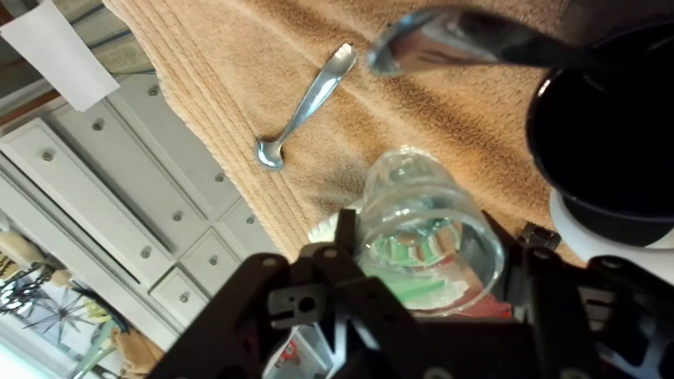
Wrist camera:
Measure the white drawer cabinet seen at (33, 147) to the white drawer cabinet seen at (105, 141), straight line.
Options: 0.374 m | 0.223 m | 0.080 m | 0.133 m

0.223 m

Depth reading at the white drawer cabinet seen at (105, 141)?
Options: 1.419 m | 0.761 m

1.419 m

